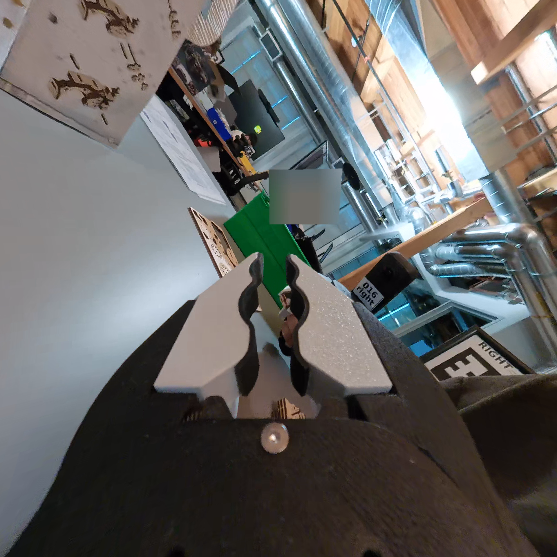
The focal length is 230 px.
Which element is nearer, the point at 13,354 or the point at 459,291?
the point at 13,354

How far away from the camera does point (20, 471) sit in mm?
71

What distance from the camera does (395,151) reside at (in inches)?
158.92

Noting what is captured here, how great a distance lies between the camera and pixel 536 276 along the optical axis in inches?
81.82

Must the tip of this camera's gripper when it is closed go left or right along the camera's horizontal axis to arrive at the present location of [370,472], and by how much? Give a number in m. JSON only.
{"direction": "right", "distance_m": 0.018}

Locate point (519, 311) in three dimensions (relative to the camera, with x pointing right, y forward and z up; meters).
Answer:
(2.773, 2.693, -0.376)

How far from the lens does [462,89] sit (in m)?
2.056

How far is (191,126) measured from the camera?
8.990 ft

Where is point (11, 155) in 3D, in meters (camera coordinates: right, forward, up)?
(-0.145, 0.126, 0.066)

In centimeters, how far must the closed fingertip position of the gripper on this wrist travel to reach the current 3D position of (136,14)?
21.2

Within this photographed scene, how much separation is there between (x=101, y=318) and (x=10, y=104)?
151 millimetres

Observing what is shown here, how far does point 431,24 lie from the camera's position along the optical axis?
6.537ft

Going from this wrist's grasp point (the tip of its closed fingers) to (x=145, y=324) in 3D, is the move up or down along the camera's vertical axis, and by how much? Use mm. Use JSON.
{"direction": "down", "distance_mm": 43}

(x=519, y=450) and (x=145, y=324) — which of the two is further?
(x=519, y=450)

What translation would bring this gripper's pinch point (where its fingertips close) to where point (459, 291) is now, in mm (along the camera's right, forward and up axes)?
(2924, 3625, -232)

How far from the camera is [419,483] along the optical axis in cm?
4.4

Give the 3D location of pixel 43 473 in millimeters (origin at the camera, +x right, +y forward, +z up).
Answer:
(-75, 75, -63)

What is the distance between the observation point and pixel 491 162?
2122 millimetres

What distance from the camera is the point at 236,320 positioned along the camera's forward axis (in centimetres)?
8.5

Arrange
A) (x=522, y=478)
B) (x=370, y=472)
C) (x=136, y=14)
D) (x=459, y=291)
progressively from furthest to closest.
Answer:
(x=459, y=291), (x=522, y=478), (x=136, y=14), (x=370, y=472)

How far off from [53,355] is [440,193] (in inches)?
145.99

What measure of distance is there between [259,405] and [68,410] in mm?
156

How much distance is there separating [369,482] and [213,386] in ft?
0.136

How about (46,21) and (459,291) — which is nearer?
(46,21)

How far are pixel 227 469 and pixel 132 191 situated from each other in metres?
0.245

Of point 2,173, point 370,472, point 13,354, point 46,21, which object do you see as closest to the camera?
point 370,472

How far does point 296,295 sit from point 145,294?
0.115m
